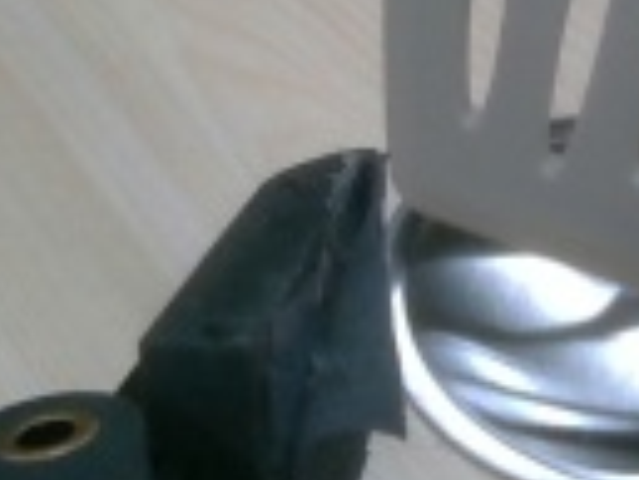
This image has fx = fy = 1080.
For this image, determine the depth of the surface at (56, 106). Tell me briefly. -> Around 38.5 centimetres.
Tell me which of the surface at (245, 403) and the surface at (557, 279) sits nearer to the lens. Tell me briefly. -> The surface at (245, 403), I think.
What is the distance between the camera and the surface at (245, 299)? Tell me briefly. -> Estimated at 7.7 centimetres.
